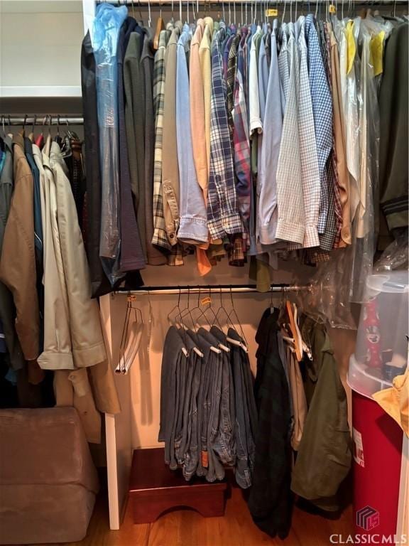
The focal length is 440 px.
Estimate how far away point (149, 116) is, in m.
1.25
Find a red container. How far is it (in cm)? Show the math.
Location: (375, 468)
Edge pixels: (371, 399), (379, 542)
Apparent size = √((379 - 371)² + (542 - 399)²) = 143 px
Physical size ≈ 43.1 cm
Depth = focal length × physical size / apparent size = 440 × 43.1 / 143 = 132.6 cm
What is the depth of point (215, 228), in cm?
123.8
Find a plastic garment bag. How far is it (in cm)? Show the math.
Location: (109, 131)
Edge pixels: (107, 3), (111, 283)
Apparent size = √((111 - 107)² + (283 - 3)²) = 280 px
Physical size ≈ 78.8 cm
Depth = focal length × physical size / apparent size = 440 × 78.8 / 280 = 123.8 cm
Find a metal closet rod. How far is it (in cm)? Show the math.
Location: (212, 288)
Edge pixels: (113, 293), (309, 287)
Apparent size = √((309 - 113)² + (293 - 287)²) = 196 px
Physical size ≈ 72.5 cm
Depth = focal length × physical size / apparent size = 440 × 72.5 / 196 = 162.8 cm
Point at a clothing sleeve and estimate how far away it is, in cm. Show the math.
Location: (309, 155)
Edge pixels: (302, 29), (313, 244)
Apparent size = √((313 - 302)² + (244 - 29)²) = 215 px
Physical size ≈ 60.3 cm
Depth = focal length × physical size / apparent size = 440 × 60.3 / 215 = 123.4 cm
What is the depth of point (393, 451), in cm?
126.1
